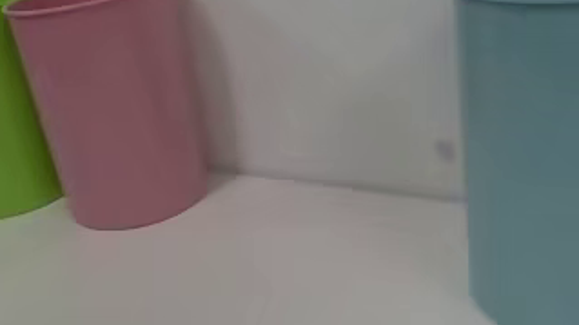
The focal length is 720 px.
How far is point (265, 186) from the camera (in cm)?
69.2
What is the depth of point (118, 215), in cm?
66.0
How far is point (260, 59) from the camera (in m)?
0.648
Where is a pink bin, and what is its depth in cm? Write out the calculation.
Location: (111, 84)
Edges: (42, 120), (192, 83)
Size in pixels = sqrt((192 - 42)^2 + (120 - 83)^2) = 154 px
True size ≈ 13.9 cm
Depth = focal length * true size / size in pixels = 720 * 13.9 / 154 = 65.0 cm
